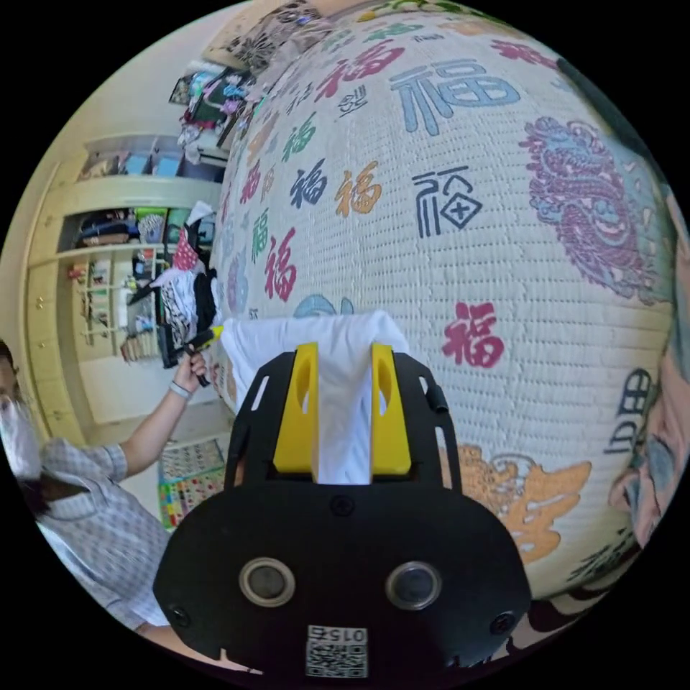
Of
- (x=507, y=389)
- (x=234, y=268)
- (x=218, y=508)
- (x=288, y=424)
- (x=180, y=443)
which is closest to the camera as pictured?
(x=218, y=508)

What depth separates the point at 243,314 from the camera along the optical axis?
39.6cm

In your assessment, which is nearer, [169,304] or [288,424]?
[288,424]

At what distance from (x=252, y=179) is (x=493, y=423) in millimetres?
603

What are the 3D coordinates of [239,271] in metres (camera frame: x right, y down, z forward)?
(-0.238, -0.175, 0.398)

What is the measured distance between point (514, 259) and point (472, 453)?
0.452 feet

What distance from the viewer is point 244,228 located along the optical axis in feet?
1.236

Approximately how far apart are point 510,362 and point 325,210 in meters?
0.224

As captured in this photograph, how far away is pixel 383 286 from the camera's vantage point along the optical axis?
161mm

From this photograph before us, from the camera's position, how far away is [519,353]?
0.322 ft

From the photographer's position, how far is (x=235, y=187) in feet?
1.357

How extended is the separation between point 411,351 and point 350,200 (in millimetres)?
156

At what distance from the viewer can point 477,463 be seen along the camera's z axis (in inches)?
4.76

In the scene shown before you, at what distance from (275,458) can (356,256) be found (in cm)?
17.1

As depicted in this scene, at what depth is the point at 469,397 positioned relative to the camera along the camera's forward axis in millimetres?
124

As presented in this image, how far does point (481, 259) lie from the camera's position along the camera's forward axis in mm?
106

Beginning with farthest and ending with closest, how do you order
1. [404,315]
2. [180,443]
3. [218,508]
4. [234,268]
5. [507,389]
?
1. [180,443]
2. [234,268]
3. [404,315]
4. [507,389]
5. [218,508]

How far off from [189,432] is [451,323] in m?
2.417

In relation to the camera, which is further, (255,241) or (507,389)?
(255,241)

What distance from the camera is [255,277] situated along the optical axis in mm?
335

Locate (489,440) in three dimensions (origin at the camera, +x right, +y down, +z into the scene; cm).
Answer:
(10.2, 6.5, 11.5)

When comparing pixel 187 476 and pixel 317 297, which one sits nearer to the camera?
pixel 317 297

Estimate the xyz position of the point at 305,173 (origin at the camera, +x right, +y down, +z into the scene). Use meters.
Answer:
(-0.054, -0.235, 0.207)
